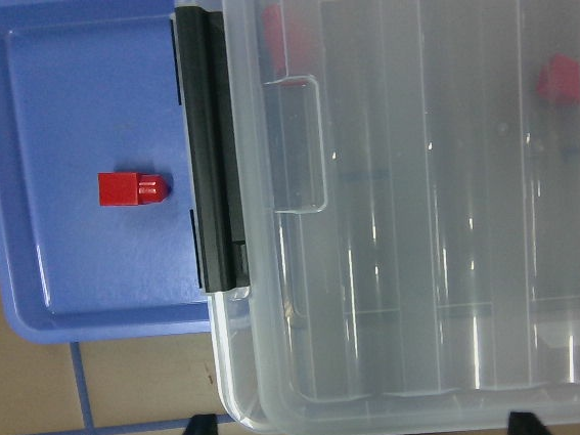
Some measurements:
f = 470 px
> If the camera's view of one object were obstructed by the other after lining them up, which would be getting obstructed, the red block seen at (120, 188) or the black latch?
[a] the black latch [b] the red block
[b] the red block
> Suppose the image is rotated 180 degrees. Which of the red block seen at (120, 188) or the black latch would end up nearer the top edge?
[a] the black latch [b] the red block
[b] the red block
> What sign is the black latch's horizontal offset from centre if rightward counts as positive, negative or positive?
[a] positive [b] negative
[b] negative
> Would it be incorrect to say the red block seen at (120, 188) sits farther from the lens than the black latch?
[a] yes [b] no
[b] no
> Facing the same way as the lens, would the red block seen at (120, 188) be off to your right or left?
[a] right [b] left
[b] left
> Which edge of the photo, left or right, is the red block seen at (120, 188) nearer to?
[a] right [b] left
[b] left
